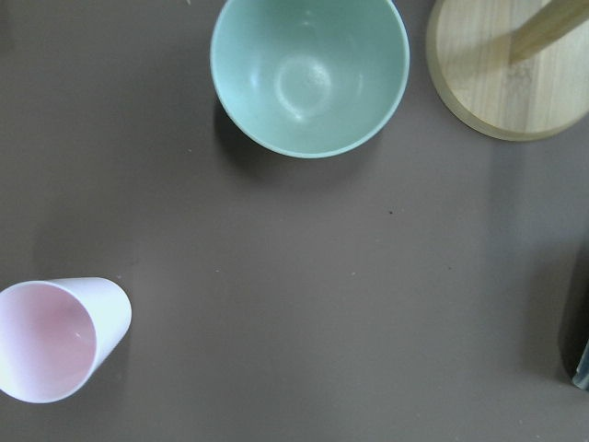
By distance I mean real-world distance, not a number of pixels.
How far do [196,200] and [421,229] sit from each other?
0.184 m

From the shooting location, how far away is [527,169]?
344mm

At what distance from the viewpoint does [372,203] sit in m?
0.345

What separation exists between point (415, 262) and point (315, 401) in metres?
0.140

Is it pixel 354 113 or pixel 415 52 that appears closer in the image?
pixel 354 113

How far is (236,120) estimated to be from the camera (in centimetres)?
28.5

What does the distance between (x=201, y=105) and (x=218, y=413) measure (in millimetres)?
251

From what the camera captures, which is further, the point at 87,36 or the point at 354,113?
the point at 87,36

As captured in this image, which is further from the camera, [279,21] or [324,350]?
[324,350]

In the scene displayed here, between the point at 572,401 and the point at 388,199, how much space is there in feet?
0.735

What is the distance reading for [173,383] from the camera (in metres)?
0.347

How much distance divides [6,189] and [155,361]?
185 millimetres

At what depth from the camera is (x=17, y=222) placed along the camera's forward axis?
34.5 centimetres

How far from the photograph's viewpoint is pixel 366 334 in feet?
1.136

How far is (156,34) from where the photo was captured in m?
0.343

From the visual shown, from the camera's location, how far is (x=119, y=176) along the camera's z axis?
34.5 cm

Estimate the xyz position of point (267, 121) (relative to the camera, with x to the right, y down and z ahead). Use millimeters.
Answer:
(-21, -75, 322)

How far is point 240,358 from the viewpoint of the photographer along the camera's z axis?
1.137 feet

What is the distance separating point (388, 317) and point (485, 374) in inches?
3.61

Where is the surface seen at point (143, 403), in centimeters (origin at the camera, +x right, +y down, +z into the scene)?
(-12.4, 15.0, 34.7)

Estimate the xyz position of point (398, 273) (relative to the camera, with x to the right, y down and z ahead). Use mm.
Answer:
(84, 43, 346)
